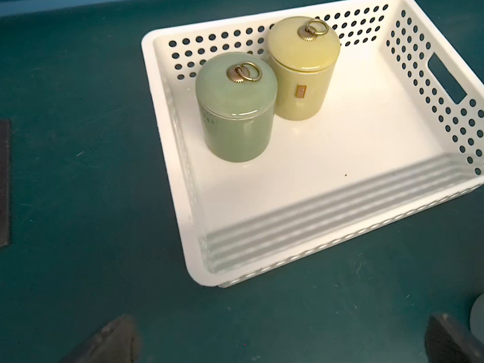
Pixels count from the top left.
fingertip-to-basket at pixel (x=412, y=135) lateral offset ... Right by 6 inches.
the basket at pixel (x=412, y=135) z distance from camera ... 15 inches.
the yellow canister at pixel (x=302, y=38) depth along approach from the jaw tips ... 11 inches.
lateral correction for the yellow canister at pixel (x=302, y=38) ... Right.
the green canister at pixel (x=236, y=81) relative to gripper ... Left by 2 inches; up by 1 inch; forward by 8 inches.
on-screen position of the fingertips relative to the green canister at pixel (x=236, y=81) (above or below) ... Below.
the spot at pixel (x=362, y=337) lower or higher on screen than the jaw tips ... Lower.
